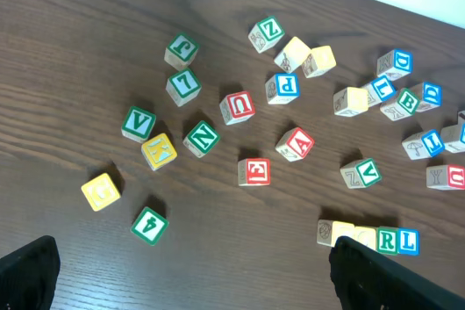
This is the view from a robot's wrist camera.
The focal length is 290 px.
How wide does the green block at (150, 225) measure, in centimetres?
3.1 centimetres wide.

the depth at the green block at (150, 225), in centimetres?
The green block at (150, 225) sits about 30.1 centimetres away.

